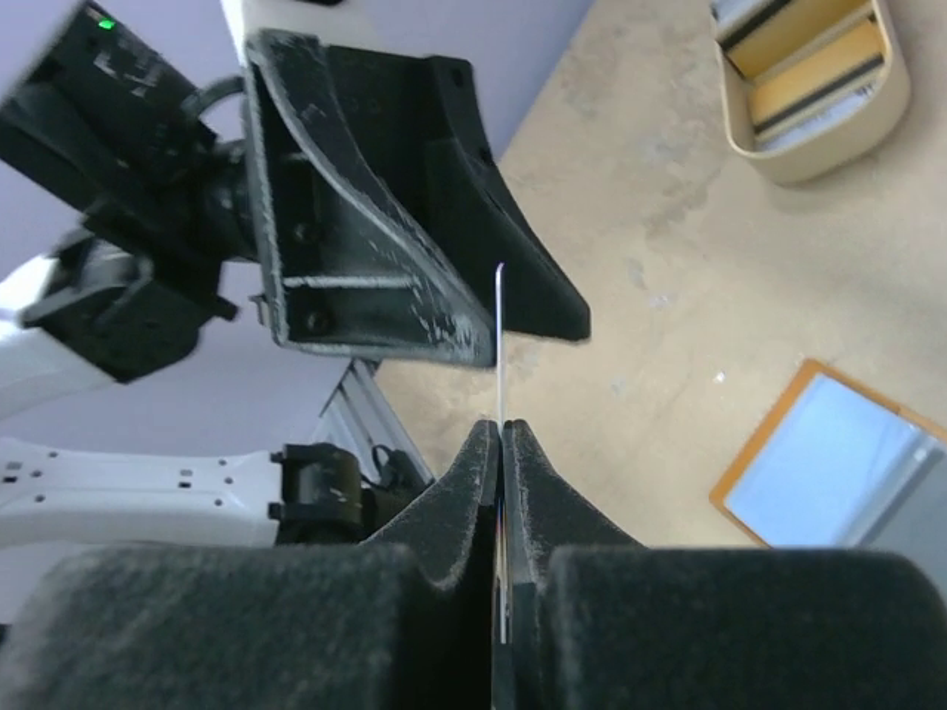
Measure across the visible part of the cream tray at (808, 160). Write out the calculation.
Physical span ≈ 11.5 cm
Edge pixels: (722, 95), (909, 73)
Span in the image = √((909 − 722)² + (95 − 73)²) = 188 px
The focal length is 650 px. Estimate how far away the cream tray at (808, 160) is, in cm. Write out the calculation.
Depth = focal length × physical span ÷ span in the image = 650 × 11.5 ÷ 188 = 39.8 cm
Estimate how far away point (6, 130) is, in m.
0.24
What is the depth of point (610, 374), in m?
0.49
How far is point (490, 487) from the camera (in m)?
0.10
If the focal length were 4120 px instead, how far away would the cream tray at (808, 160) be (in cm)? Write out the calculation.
Depth = focal length × physical span ÷ span in the image = 4120 × 11.5 ÷ 188 = 252.0 cm
